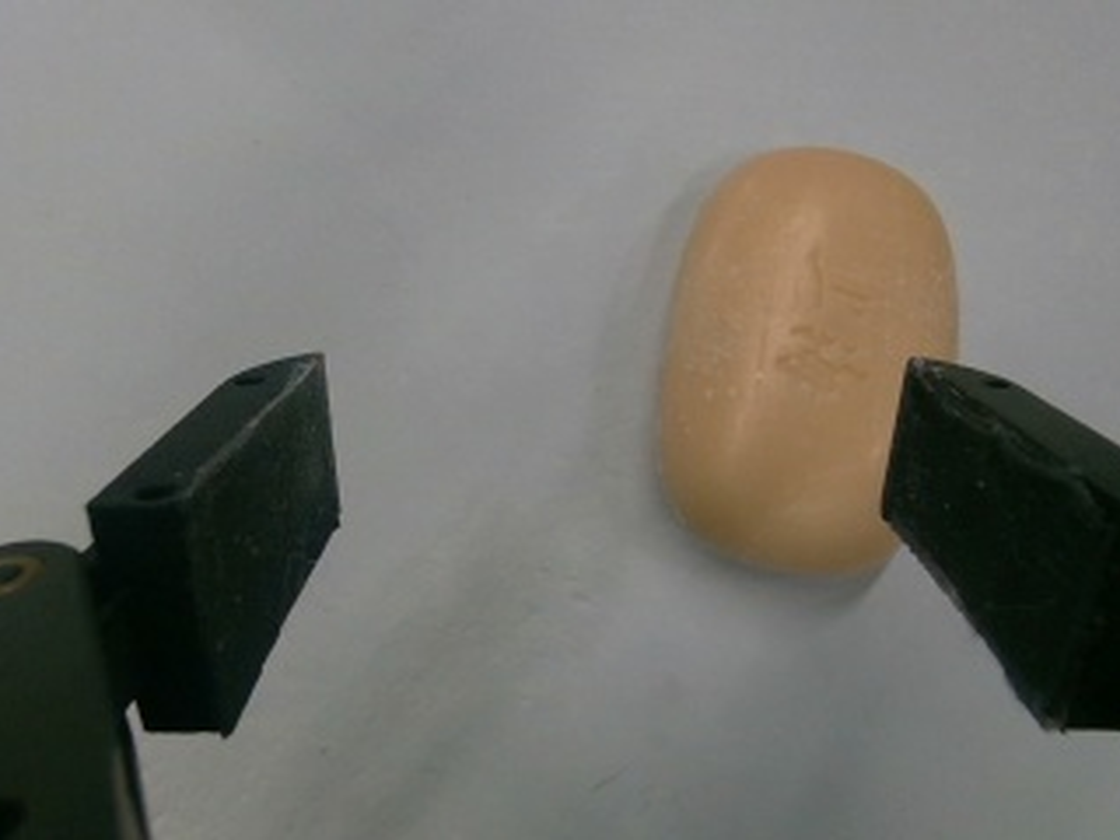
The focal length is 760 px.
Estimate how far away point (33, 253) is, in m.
0.177
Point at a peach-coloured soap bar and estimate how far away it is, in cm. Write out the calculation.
Position in the image: (817, 264)
Opposite edges: (771, 564), (846, 151)
Apparent size = sqrt((846 - 771)^2 + (564 - 151)^2) = 420 px
Actual size: about 9.0 cm
Depth = focal length * actual size / apparent size = 760 * 9.0 / 420 = 16.3 cm
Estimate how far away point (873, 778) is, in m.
0.148
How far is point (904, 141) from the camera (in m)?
0.187
